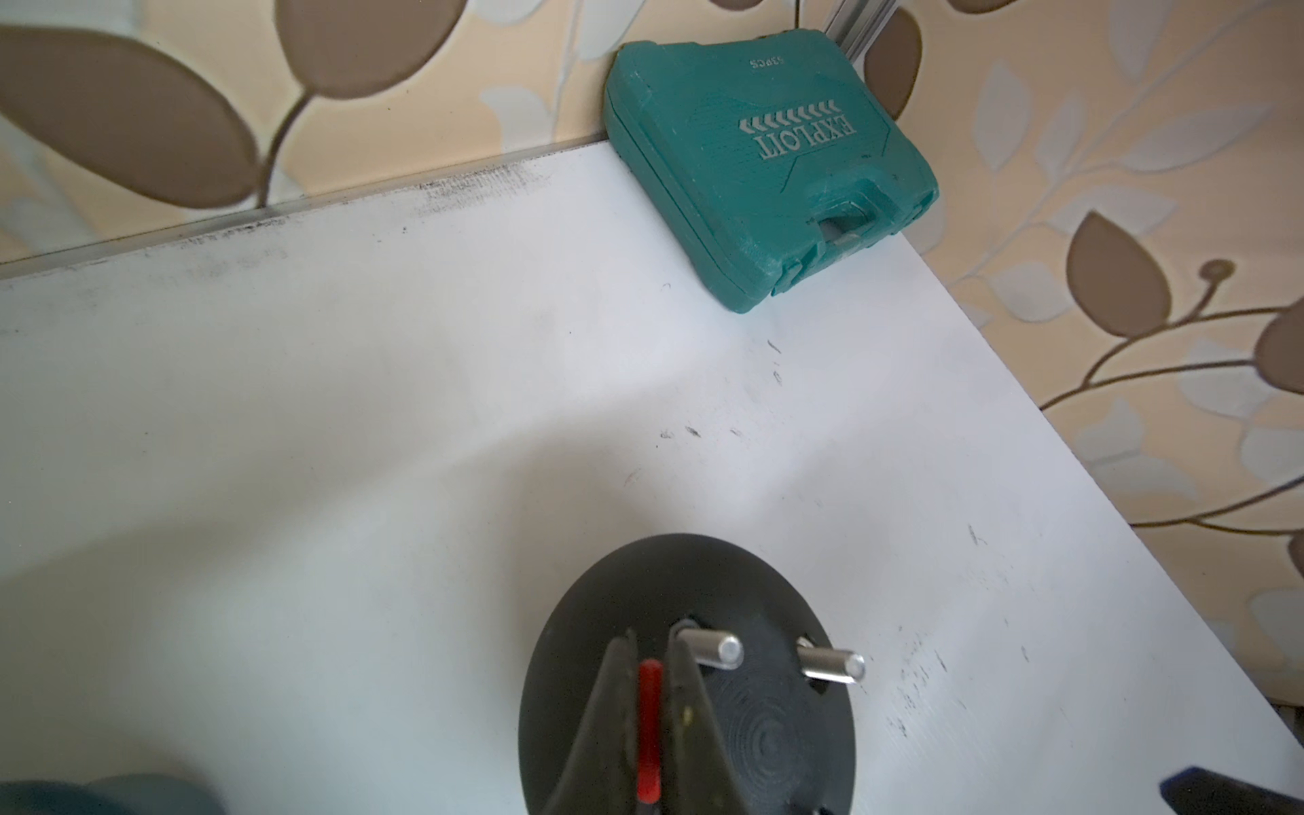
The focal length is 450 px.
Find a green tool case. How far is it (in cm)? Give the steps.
Pixel: (781, 174)
Edge pixels: (696, 44), (838, 257)
Size in pixels = √((838 − 696)² + (257 − 44)²) = 256 px
True size ≈ 18.5 cm
Distance from the camera = focal length × true size / size in pixels = 450 × 18.5 / 256 = 32.5 cm
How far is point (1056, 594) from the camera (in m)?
0.343
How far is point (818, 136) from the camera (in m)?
0.357
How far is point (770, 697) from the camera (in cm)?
13.0
